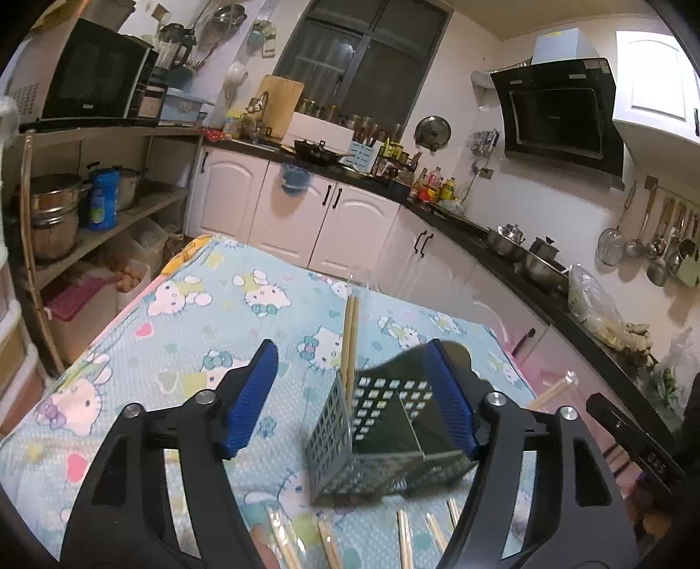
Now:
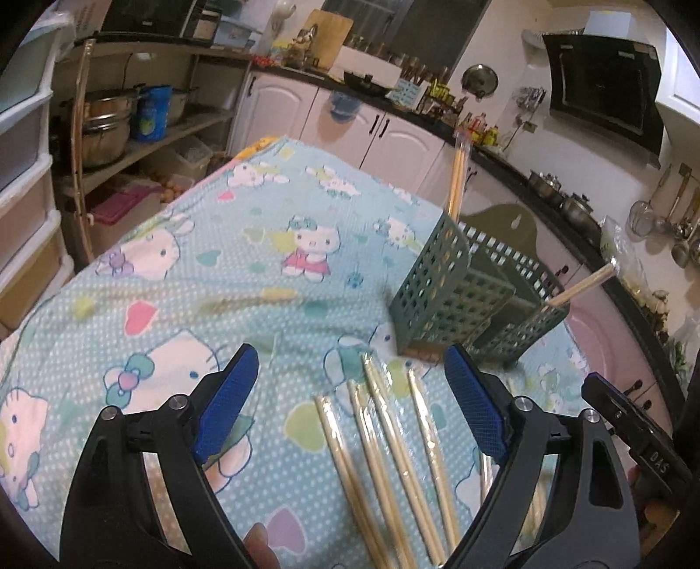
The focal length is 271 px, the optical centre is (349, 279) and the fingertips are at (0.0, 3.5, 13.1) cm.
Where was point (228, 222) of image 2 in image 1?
[144, 365]
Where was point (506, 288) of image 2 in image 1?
[412, 456]
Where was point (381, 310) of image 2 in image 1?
[294, 456]
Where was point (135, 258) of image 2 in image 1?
[65, 409]
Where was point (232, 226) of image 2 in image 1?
[147, 370]
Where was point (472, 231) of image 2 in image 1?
[381, 382]
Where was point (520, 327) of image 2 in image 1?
[450, 466]
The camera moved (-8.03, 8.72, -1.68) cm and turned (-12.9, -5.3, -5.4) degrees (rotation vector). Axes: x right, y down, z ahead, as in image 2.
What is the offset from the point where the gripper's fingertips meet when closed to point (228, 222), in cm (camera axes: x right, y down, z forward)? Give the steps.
Match in image 1: (144, 365)
Lens distortion: too large to triangulate
Depth: about 28.3 cm
Right of the camera: about -13.9 cm
Down from the camera: about -6.5 cm
From the fingertips = (right, down, depth) - fingertips = (-13.9, -6.5, 28.3) - (0.0, 3.5, 13.1) = (-13.9, -10.0, 15.2) cm
Is that point where the fingertips would close? no
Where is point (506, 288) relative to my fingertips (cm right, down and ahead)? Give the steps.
Match in image 1: (412, 456)
Lens distortion: too large to triangulate
Depth: about 19.9 cm
Right of the camera: about 13.2 cm
Down from the camera: about 0.7 cm
From the fingertips = (right, down, depth) - fingertips = (13.2, 0.7, 19.9) - (0.0, 3.5, 13.1) = (13.2, -2.8, 6.8) cm
Is that point where the fingertips would close? no
